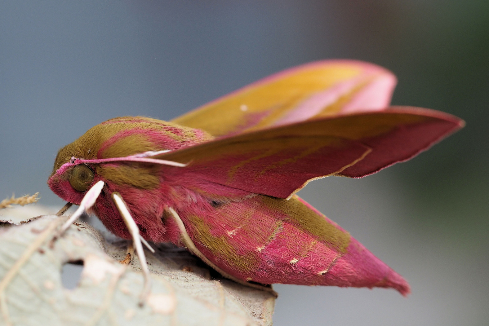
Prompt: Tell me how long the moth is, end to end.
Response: approximately 3.4 cm

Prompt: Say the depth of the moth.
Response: approximately 4.2 cm

